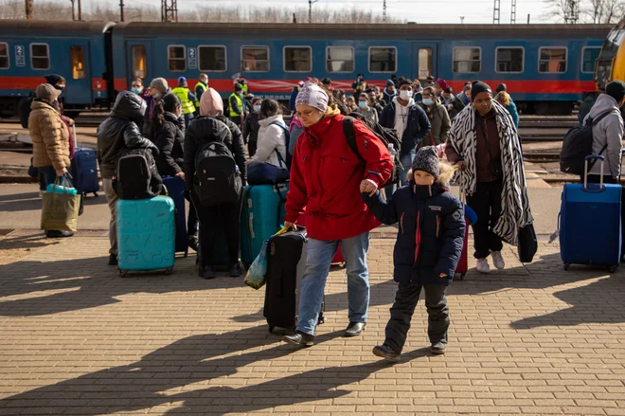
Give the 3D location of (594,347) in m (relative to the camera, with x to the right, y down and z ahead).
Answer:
(2.00, 0.99, 5.53)

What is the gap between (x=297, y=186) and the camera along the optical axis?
5832mm

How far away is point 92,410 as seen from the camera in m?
4.58

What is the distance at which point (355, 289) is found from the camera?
5.80 m

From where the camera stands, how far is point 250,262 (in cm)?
786

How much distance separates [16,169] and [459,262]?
33.7ft

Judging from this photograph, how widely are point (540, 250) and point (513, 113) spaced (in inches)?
130

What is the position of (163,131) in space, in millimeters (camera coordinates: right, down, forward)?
(-1592, -819, 8312)

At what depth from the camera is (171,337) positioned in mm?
5891

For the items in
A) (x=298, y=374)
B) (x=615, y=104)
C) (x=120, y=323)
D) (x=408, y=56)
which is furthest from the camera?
(x=408, y=56)

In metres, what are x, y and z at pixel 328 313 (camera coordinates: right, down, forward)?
(0.13, 0.87, 6.46)

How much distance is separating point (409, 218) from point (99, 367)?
2319mm

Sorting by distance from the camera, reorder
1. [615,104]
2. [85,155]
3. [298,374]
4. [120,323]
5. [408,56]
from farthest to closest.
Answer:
[408,56]
[85,155]
[615,104]
[120,323]
[298,374]

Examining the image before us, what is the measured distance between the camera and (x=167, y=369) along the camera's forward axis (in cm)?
524

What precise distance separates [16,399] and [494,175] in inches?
181

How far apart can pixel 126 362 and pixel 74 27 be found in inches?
925

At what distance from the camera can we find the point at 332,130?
18.2ft

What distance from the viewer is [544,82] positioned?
25672 mm

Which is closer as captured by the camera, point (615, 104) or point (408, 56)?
point (615, 104)

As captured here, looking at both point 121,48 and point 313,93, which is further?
point 121,48

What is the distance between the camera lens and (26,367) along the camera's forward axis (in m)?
5.30

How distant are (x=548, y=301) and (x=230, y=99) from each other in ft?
40.1

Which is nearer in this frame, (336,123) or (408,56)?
(336,123)
